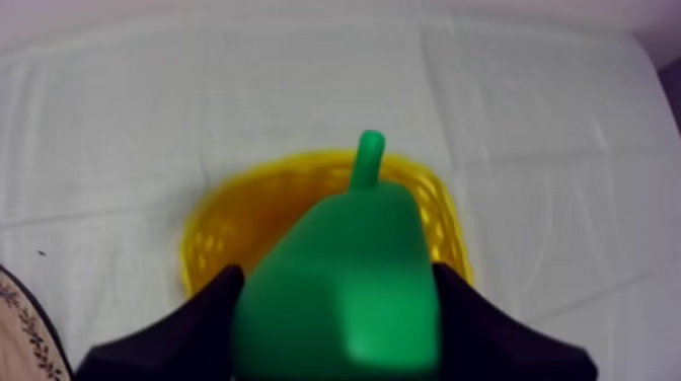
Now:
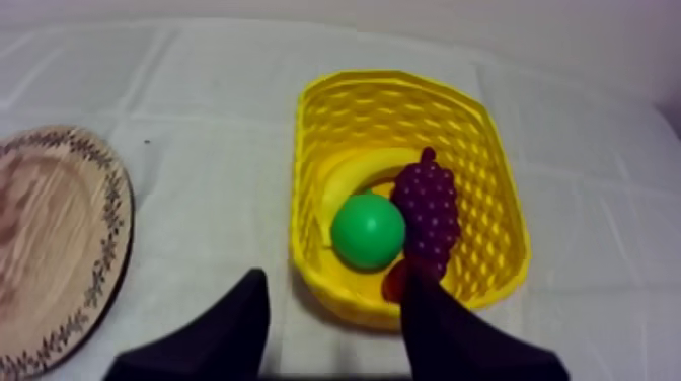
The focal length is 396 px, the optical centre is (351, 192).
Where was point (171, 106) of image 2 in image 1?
[50, 196]
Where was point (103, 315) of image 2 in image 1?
out of view
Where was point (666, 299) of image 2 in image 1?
[635, 291]
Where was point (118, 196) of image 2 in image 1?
[40, 339]
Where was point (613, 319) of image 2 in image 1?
[578, 334]
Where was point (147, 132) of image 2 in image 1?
[35, 241]
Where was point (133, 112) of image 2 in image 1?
[14, 214]
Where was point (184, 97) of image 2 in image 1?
[60, 178]
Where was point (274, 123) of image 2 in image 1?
[168, 193]
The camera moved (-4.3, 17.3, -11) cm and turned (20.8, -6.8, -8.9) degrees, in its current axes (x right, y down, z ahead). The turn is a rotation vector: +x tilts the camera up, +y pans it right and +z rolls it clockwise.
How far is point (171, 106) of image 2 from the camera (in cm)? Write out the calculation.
Same point in image 1: (50, 196)
Lens distortion: too large to triangulate
Estimated depth ≈ 42.1 cm
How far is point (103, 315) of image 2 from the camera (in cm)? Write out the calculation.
Same point in image 1: out of view, so can't triangulate
Estimated depth ≈ 28.7 cm
